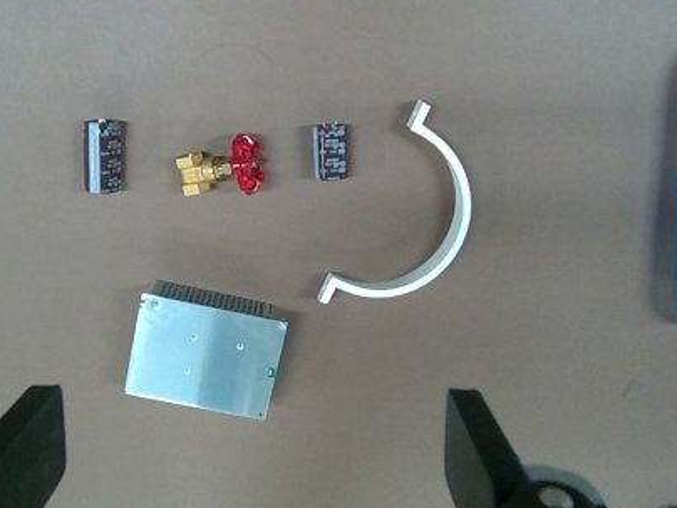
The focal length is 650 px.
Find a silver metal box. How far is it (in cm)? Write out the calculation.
Position in the image: (206, 351)
Opposite edges: (135, 335), (278, 363)
Apparent size = √((278 - 135)² + (363 - 335)²) = 146 px
Physical size ≈ 12.8 cm
Depth = focal length × physical size / apparent size = 650 × 12.8 / 146 = 57.0 cm
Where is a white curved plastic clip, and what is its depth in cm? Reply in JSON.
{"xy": [433, 267], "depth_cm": 58.0}
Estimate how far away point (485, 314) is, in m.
0.612
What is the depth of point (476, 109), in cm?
57.6
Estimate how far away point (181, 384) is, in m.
0.578
